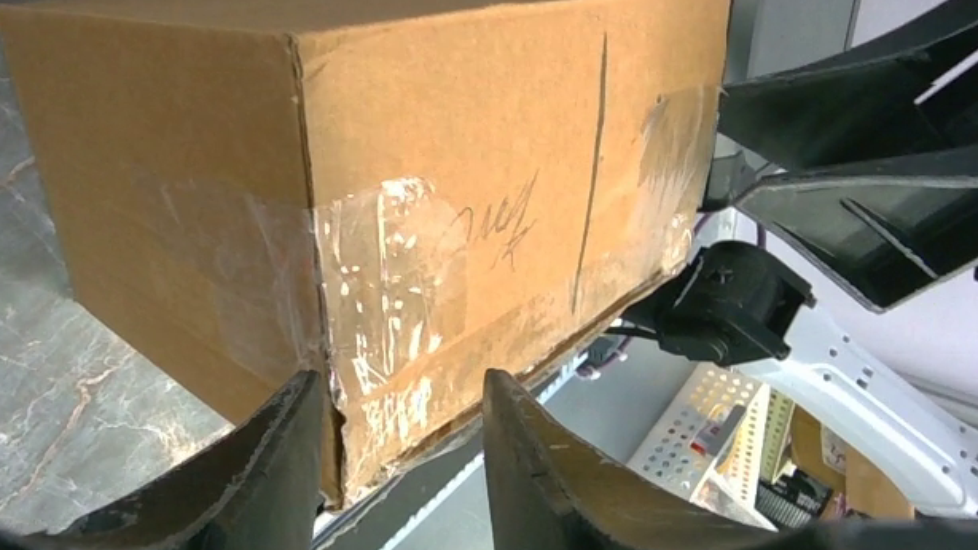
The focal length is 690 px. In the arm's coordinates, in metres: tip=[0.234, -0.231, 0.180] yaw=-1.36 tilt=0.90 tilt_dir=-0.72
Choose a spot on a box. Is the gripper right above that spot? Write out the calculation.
Box: pixel (371, 169)
Spot straight below the gripper: (363, 359)
Gap right in the picture: about 0.004 m
Gap up in the picture: about 0.043 m
Picture right, in the arm's axes = (cos(yaw), sin(yaw)) = (cos(-1.36), sin(-1.36)) = (0.209, -0.978)
Picture up, in the arm's axes = (-sin(yaw), cos(yaw)) = (0.978, 0.209)
Move = gap right * picture right + gap up * picture up = 0.004 * (0.209, -0.978) + 0.043 * (0.978, 0.209) = (0.043, 0.005) m
New position = tip + move = (0.234, -0.231) + (0.043, 0.005) = (0.277, -0.226) m
Length of the move = sqrt(0.043^2 + 0.005^2) = 0.043 m
Lined up (within 0.02 m)? 0.043 >= 0.02, so no
